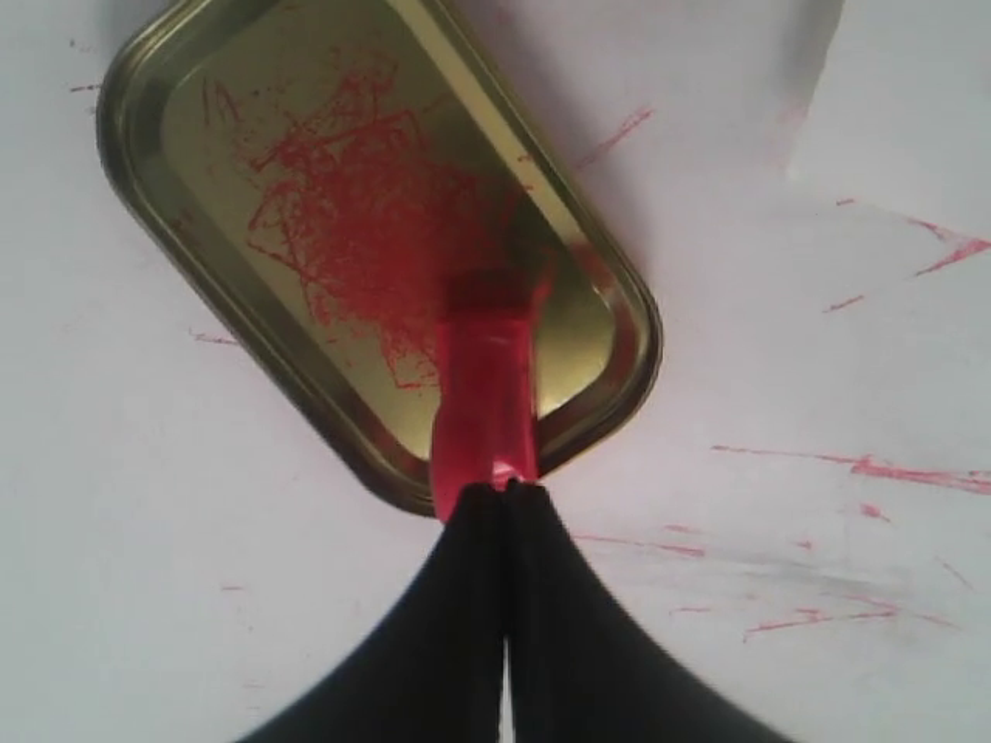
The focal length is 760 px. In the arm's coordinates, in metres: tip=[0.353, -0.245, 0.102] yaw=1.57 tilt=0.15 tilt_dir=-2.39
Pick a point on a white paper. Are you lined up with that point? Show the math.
White paper: pixel (895, 132)
Where the gripper would land: (524, 419)
Error right in the picture ≈ 0.081 m
Error up in the picture ≈ 0.063 m
Picture right, in the arm's axes = (cos(yaw), sin(yaw)) = (cos(1.57), sin(1.57)) = (0.001, 1.000)
Picture up, in the arm's axes = (-sin(yaw), cos(yaw)) = (-1.000, 0.001)
Move = error right * picture right + error up * picture up = 0.081 * (0.001, 1.000) + 0.063 * (-1.000, 0.001) = (-0.063, 0.081) m
Target = tip + move = (0.353, -0.245) + (-0.063, 0.081) = (0.290, -0.164) m
Length of the move = sqrt((-0.063)^2 + 0.081^2) = 0.103 m
Lined up (within 0.02 m)? 0.103 >= 0.02, so no
